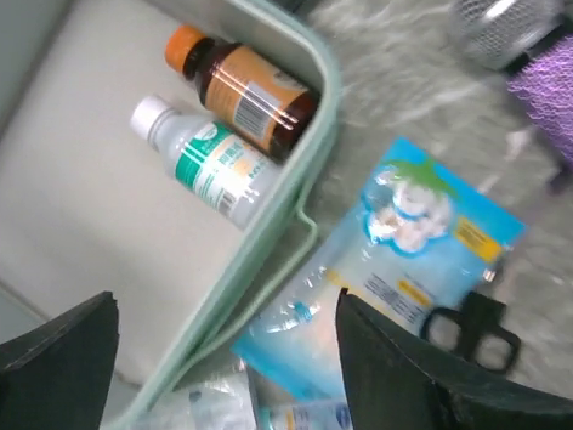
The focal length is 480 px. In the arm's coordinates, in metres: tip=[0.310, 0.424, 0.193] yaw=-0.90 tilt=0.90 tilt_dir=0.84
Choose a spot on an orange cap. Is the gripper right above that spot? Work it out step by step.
Orange cap: pixel (187, 34)
Spot straight below the gripper: (291, 274)
Error right in the picture ~ -0.058 m
Error up in the picture ~ 0.147 m
Picture right, in the arm's axes = (cos(yaw), sin(yaw)) = (cos(-0.90), sin(-0.90)) = (0.622, -0.783)
Picture up, in the arm's axes = (-sin(yaw), cos(yaw)) = (0.783, 0.622)
Move = error right * picture right + error up * picture up = -0.058 * (0.622, -0.783) + 0.147 * (0.783, 0.622) = (0.079, 0.137) m
Target = tip + move = (0.310, 0.424) + (0.079, 0.137) = (0.389, 0.561) m
Distance to move = sqrt(0.079**2 + 0.137**2) = 0.158 m
Lined up (within 0.02 m)? 0.158 >= 0.02, so no
